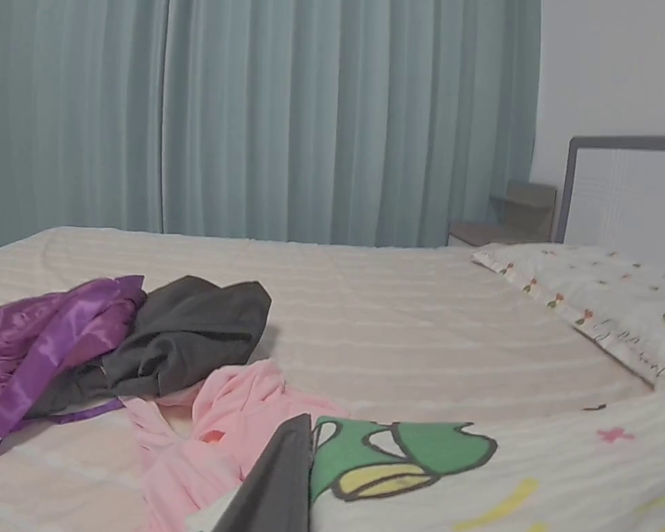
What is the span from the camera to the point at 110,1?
110.9cm

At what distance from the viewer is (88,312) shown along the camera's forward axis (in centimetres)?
35.0

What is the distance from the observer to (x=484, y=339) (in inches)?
23.83

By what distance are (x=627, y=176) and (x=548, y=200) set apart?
392mm

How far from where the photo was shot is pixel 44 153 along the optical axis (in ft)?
4.269

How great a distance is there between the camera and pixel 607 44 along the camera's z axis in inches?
35.51

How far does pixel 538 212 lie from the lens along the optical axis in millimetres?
1303

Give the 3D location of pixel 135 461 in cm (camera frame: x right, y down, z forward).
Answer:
(-19.2, 19.7, 29.8)

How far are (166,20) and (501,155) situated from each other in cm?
158.5

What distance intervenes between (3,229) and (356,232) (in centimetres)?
181.4

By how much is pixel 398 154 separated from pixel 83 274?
122.1 centimetres

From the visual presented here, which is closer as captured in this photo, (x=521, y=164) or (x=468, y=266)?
(x=468, y=266)

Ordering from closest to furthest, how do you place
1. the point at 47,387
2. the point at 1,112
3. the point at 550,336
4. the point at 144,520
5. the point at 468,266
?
the point at 144,520, the point at 47,387, the point at 550,336, the point at 468,266, the point at 1,112

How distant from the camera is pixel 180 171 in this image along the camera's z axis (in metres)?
1.373

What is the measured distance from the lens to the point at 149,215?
1.405m

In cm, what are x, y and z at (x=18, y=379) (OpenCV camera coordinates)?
(-32.3, 12.5, 28.1)

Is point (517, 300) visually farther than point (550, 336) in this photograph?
Yes

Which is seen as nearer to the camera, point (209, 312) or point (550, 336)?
point (209, 312)

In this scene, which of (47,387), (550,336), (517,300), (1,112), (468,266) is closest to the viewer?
(47,387)

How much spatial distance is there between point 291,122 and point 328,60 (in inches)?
11.61

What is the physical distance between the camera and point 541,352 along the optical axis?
0.555 metres

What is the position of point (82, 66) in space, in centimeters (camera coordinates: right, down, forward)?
(-109.4, -86.2, 119.4)

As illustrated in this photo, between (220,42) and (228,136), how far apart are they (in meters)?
0.392
